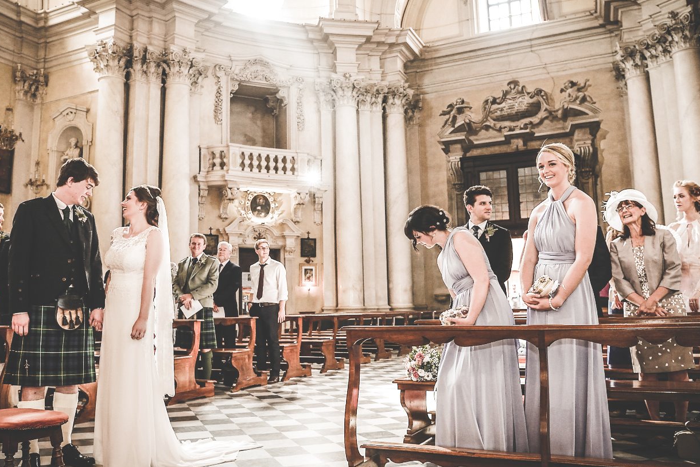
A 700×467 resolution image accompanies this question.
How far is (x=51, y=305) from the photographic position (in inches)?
139

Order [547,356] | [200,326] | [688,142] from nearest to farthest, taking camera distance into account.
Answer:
[547,356]
[200,326]
[688,142]

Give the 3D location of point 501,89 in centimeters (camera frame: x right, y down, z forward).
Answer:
(399, -380, 1485)

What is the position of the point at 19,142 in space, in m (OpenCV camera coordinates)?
(-7.93, -2.18, 13.29)

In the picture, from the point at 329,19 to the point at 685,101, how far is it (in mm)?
8362

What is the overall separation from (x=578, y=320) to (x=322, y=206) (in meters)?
11.4

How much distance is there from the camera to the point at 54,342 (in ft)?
11.5

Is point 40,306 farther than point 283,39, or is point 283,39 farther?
point 283,39

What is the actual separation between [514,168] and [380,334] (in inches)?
484

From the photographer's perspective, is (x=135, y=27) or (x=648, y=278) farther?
(x=135, y=27)

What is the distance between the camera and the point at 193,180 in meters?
13.2

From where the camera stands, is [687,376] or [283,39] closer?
[687,376]

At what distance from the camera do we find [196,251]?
7107mm

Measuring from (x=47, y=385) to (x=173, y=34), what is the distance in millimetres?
10976

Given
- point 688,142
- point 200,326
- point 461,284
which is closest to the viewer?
point 461,284

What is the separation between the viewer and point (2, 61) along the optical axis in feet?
43.4

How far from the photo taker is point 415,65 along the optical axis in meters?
15.8

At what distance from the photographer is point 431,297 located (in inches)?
596

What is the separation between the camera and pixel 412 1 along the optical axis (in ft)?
53.2

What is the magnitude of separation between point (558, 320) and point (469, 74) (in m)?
13.1

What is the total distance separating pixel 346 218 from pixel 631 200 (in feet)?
33.3

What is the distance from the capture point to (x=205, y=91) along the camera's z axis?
13.6 metres

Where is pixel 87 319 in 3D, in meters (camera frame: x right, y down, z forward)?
(-1.76, 0.58, 3.70)
